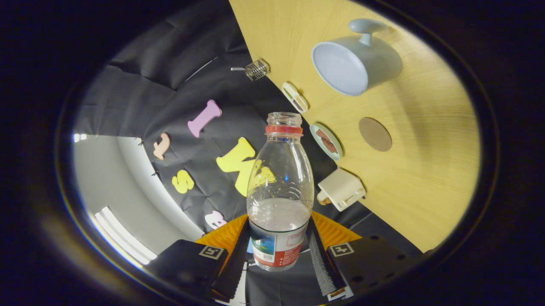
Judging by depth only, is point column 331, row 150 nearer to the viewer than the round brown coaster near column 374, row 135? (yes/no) No.
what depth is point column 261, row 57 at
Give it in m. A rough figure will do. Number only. 0.44
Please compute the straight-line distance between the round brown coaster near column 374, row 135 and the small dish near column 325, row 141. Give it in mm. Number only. 288
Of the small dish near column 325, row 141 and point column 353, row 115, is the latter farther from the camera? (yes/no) No.
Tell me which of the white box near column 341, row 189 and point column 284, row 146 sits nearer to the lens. point column 284, row 146
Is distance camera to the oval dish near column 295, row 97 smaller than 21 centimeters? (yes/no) No.
